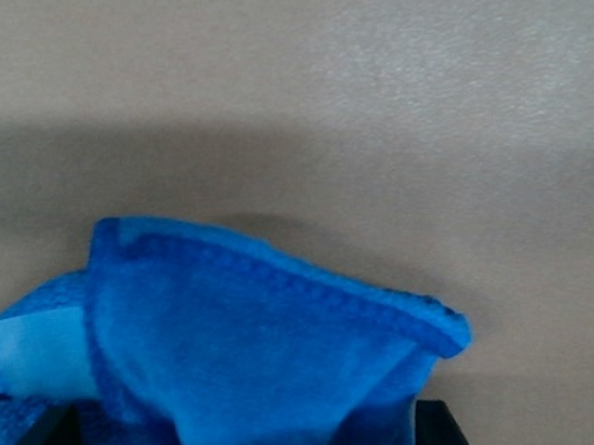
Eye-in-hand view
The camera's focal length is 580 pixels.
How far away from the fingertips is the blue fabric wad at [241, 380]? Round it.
Roughly 0.04 metres.
